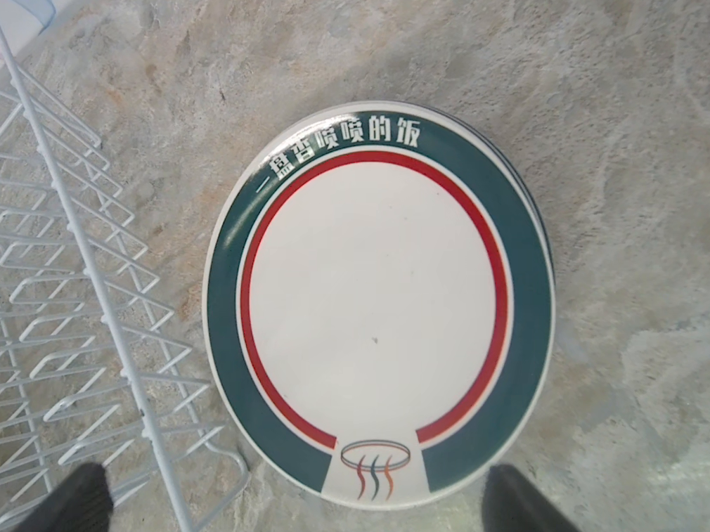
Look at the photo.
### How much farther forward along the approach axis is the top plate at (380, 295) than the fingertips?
14.8 cm

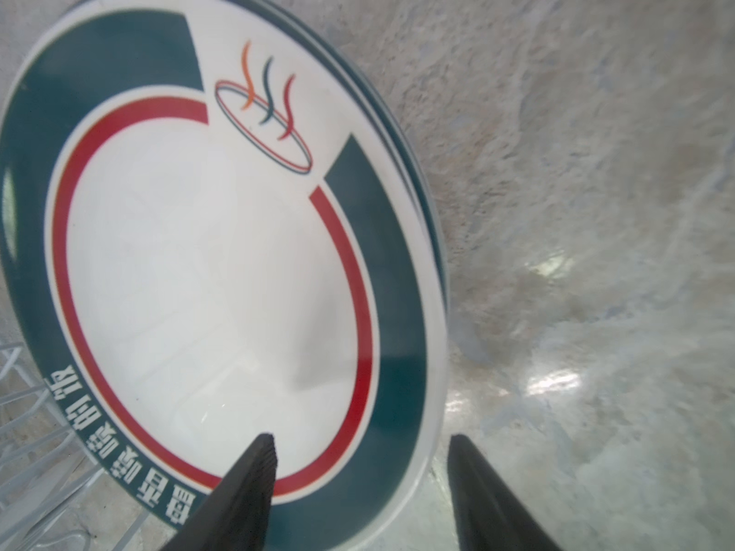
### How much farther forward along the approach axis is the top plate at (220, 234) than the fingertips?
4.2 cm

